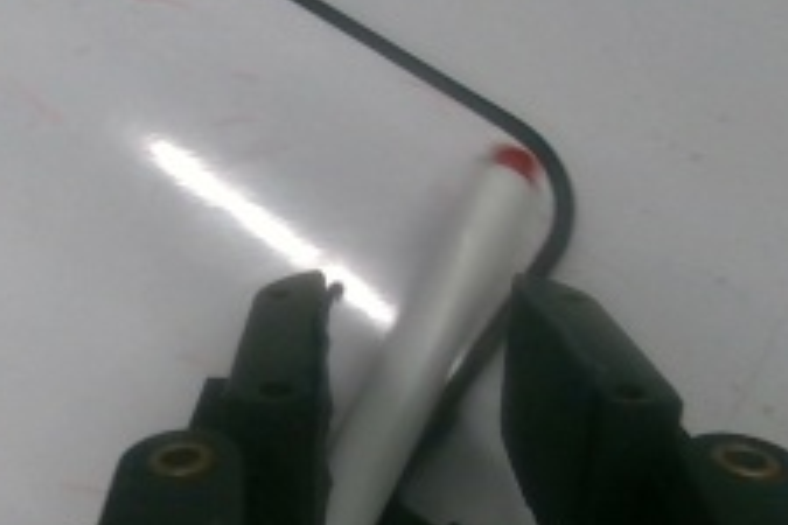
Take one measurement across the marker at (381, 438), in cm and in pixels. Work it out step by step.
Actual size ≈ 1.0 cm
Edge pixels: (347, 420), (409, 453)
Apparent size = √((409 − 347)² + (453 − 420)²) = 70 px
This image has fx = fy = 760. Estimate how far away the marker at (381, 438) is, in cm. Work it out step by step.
Distance from the camera = focal length × actual size / apparent size = 760 × 1.0 / 70 = 10.9 cm
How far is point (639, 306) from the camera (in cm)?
12.5
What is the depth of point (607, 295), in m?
0.13
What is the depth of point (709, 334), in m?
0.12
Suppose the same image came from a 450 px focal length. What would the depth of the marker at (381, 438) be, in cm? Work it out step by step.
Distance from the camera = focal length × actual size / apparent size = 450 × 1.0 / 70 = 6.4 cm
